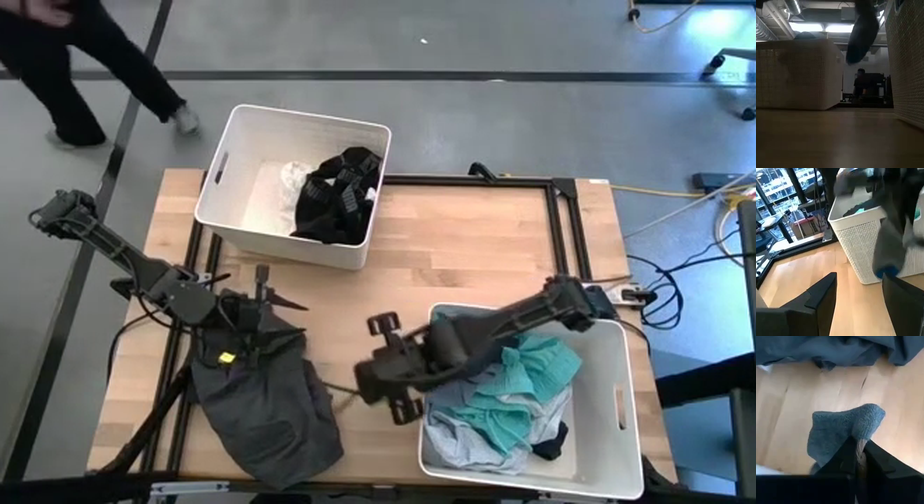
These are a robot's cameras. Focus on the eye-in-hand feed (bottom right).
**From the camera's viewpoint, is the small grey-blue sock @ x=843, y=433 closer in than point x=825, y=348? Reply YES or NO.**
YES

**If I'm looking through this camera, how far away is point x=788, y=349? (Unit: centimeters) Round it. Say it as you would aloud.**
twenty-one centimetres

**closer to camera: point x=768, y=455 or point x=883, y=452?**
point x=883, y=452

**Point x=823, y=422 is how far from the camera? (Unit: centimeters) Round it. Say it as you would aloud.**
thirteen centimetres

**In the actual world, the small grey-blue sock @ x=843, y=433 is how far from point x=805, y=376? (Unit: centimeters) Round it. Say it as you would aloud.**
twenty-one centimetres

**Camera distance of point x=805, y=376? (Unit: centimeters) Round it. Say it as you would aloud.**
twenty-nine centimetres

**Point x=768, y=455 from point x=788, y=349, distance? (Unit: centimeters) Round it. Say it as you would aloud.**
eighteen centimetres

